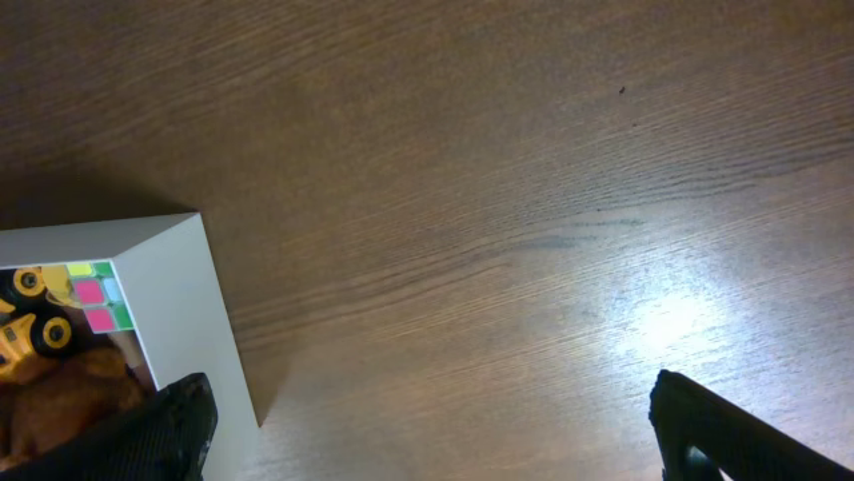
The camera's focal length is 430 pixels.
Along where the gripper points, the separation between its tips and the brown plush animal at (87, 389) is 15.3cm.
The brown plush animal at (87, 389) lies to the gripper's left.
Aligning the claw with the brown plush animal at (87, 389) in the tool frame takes 23.3cm to the left and 14.6cm down.
